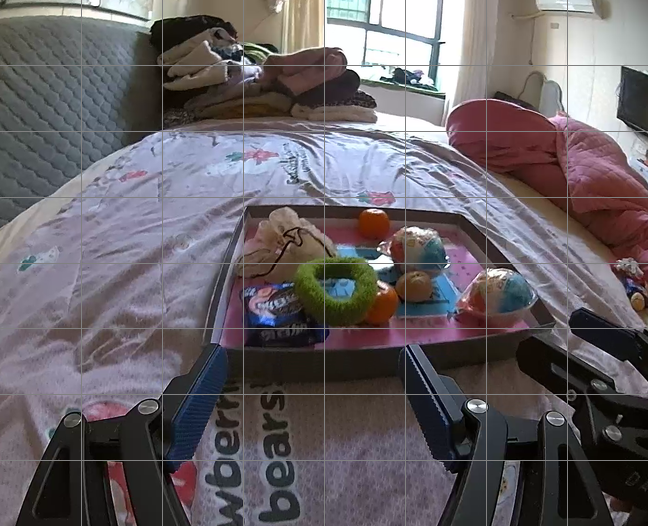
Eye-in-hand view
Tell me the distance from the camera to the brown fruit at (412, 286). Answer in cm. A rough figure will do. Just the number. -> 25
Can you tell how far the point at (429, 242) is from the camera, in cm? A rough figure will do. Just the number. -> 27
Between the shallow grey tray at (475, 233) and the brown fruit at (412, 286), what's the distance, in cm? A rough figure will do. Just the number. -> 17
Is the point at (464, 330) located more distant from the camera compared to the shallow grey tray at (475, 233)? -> No
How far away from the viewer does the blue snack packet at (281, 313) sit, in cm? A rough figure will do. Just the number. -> 20
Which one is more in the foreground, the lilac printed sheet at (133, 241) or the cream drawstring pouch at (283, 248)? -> cream drawstring pouch
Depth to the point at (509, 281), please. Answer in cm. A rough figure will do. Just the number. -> 20
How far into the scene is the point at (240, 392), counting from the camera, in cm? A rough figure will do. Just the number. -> 18
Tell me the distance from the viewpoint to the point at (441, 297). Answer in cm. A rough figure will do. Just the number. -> 27
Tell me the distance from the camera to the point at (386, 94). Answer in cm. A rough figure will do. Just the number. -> 248
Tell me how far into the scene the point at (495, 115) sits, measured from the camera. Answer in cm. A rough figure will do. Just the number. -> 71
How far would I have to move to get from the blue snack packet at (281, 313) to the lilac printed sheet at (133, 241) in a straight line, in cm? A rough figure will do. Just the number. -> 24
